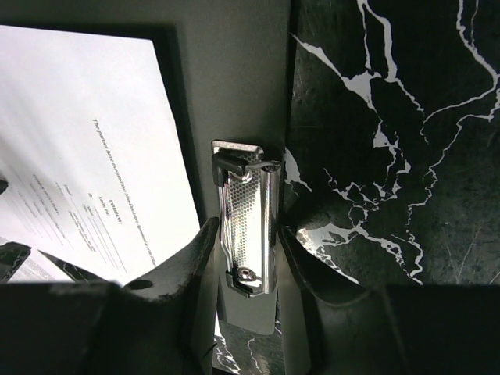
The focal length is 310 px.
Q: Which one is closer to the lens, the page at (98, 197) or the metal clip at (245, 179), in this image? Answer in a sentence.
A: Between the page at (98, 197) and the metal clip at (245, 179), the one closer to the camera is the metal clip.
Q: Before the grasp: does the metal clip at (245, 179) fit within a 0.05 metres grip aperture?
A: Yes.
